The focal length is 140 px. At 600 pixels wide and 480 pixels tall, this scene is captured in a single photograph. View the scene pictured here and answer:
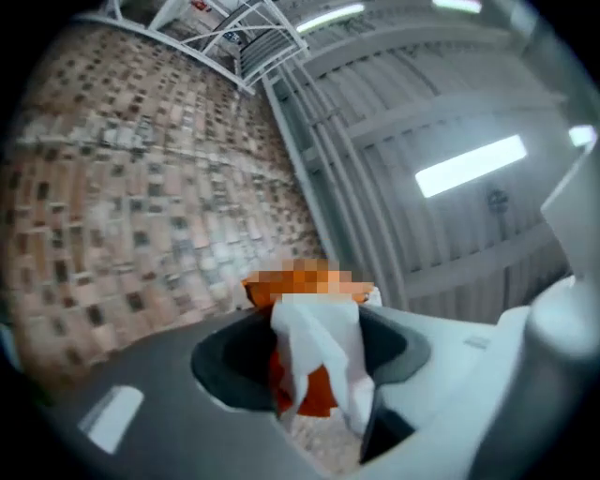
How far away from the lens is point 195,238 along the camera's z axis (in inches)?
17.47

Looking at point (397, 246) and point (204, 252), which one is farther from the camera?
point (397, 246)

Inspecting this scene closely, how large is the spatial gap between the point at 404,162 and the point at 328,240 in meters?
0.951

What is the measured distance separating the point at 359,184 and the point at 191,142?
114.5 centimetres

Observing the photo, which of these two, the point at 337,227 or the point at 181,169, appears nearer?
the point at 181,169

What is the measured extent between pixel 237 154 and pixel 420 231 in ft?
4.776

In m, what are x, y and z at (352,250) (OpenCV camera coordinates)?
(0.418, 0.100, 1.127)

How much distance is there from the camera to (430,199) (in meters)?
0.893

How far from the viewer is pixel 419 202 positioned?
94.8 cm

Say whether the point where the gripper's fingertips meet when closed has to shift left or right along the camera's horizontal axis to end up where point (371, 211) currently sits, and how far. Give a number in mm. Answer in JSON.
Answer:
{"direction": "right", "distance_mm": 540}

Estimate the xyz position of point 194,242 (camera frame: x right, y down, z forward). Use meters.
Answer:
(-0.389, 0.013, 0.436)

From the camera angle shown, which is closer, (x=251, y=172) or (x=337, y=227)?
(x=251, y=172)

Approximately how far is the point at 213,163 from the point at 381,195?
1226mm

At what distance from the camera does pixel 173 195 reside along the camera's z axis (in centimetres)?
40.3

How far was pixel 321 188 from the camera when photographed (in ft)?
3.915

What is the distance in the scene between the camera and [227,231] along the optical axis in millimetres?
564

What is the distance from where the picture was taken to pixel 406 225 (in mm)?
1027

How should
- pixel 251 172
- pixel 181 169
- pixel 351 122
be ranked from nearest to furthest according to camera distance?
pixel 181 169, pixel 251 172, pixel 351 122

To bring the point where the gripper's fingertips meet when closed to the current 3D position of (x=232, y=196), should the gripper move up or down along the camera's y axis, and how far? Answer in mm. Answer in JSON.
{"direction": "up", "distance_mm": 260}

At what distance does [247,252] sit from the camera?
0.620 metres

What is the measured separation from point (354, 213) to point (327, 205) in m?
0.241

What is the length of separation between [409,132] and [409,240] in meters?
0.950

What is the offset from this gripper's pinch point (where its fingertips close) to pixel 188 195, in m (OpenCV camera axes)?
(-0.455, -0.224, 0.346)

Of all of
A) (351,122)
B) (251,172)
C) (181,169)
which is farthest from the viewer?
(351,122)

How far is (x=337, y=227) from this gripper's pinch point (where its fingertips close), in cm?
110.6

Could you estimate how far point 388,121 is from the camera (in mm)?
842

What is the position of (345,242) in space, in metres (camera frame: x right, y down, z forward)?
(0.359, 0.031, 1.149)
